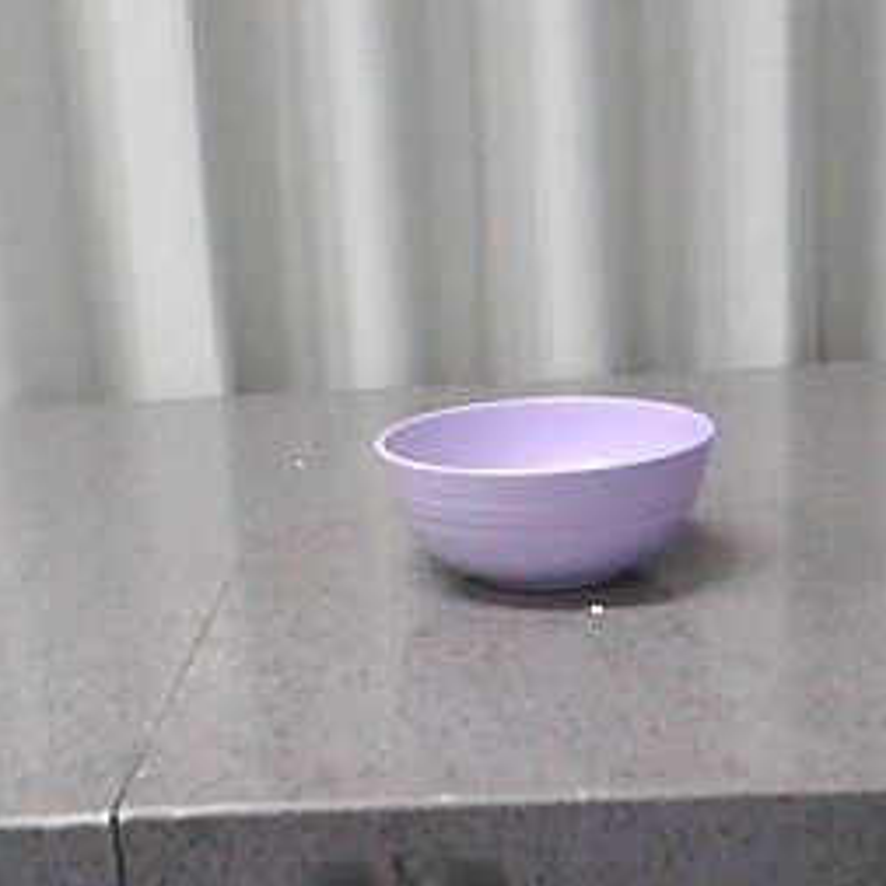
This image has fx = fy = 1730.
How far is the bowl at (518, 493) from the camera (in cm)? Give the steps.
Real size ≈ 11.3 cm
Opposite edges: (397, 493), (698, 493)
Size in the image = 698 - 397 = 301 px
Depth = focal length * real size / size in the image = 1730 * 11.3 / 301 = 64.9 cm
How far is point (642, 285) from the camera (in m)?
1.111
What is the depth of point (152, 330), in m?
1.121
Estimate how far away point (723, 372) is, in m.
1.083
